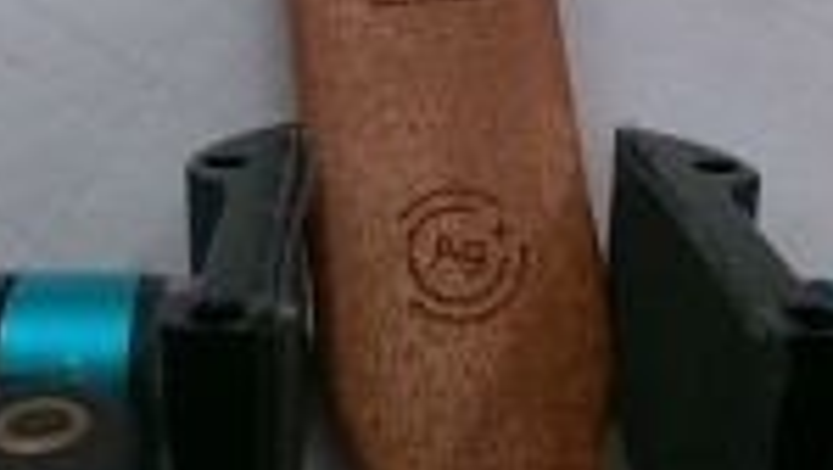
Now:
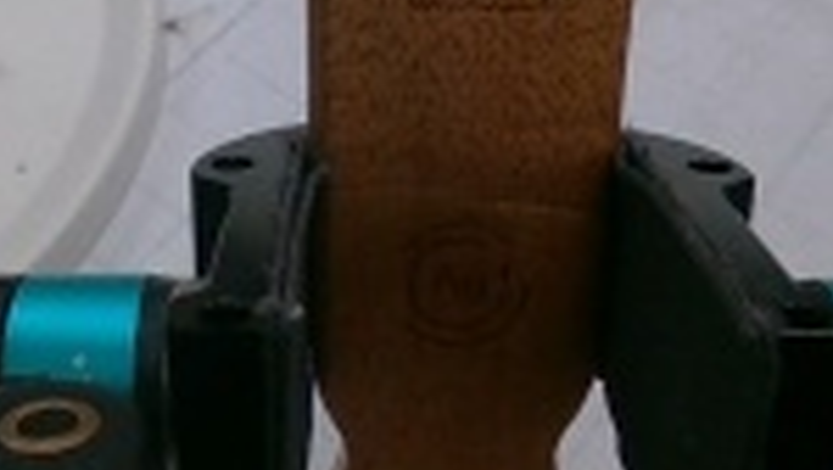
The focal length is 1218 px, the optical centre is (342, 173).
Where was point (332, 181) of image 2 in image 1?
on the gripper
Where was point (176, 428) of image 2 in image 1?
on the gripper
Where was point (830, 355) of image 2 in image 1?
on the gripper
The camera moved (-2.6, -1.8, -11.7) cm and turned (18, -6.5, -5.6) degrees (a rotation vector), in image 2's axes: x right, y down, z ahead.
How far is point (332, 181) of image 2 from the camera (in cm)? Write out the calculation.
Same point in image 1: it moves with the camera, so can't triangulate
Depth by eye ≈ 9.3 cm
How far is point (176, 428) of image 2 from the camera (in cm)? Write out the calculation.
Same point in image 1: it moves with the camera, so can't triangulate
Depth by eye ≈ 7.3 cm
